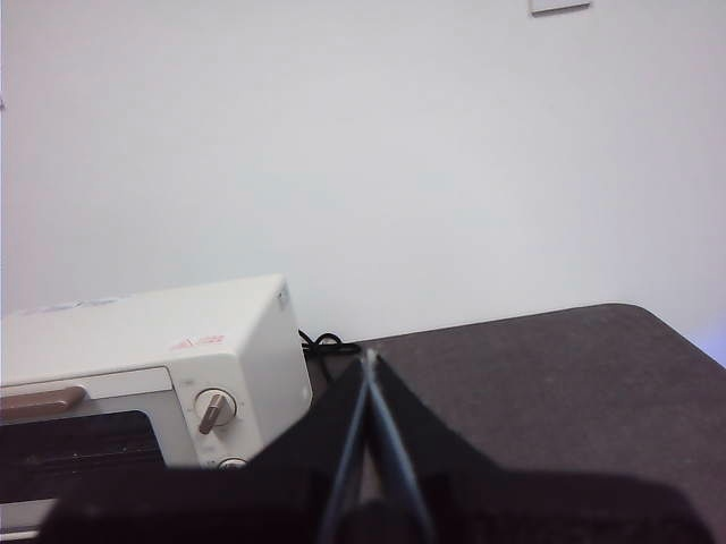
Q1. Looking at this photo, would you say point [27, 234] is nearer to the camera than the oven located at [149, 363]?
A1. no

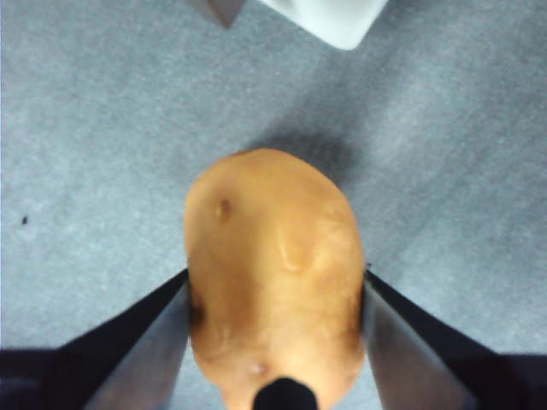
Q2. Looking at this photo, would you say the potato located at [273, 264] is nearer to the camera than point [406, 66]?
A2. yes

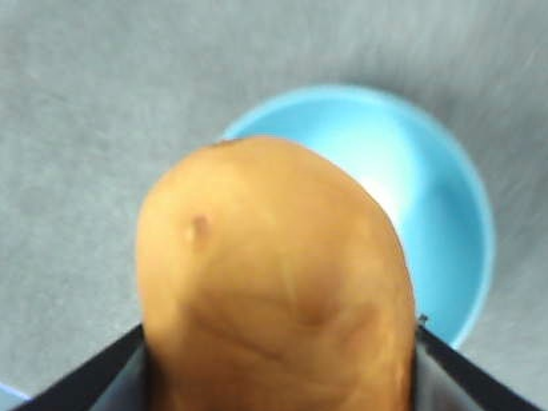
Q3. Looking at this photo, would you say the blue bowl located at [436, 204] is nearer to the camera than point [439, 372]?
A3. no

